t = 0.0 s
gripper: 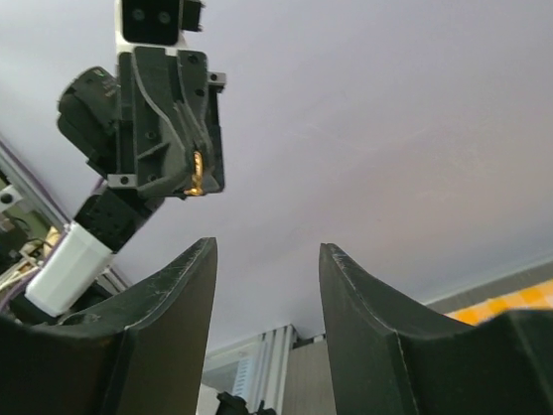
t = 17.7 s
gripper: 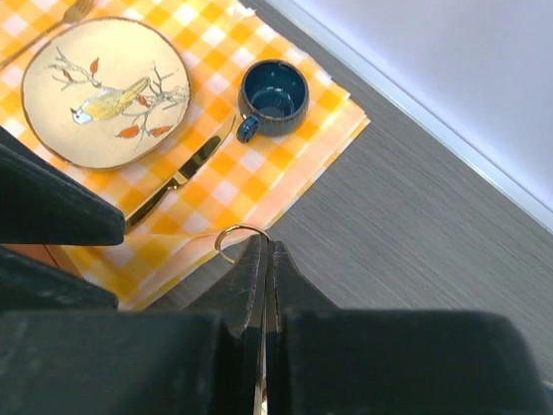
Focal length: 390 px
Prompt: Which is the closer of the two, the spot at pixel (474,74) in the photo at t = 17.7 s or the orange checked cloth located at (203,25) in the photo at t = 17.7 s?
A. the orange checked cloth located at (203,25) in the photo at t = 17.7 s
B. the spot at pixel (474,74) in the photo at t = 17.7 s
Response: B.

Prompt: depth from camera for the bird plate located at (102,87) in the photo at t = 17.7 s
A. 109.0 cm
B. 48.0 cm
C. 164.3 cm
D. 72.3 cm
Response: B.

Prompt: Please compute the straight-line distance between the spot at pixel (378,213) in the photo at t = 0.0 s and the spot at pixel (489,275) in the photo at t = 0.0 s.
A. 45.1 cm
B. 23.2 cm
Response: B.

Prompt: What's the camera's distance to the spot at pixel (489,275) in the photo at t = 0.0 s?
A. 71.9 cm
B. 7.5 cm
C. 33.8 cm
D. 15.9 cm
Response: A.

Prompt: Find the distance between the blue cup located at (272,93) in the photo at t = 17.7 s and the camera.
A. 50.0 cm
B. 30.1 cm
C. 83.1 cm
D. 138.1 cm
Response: A.

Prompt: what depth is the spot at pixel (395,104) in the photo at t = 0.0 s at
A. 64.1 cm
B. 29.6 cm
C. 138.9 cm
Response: A.

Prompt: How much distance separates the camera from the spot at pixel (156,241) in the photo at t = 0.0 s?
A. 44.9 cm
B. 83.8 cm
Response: B.

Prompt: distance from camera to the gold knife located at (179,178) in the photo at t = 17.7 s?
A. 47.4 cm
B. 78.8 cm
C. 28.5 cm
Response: A.

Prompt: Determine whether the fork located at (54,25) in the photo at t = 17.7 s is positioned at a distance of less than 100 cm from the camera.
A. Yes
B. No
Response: A.

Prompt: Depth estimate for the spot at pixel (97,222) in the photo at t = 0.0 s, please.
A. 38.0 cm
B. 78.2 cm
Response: A.

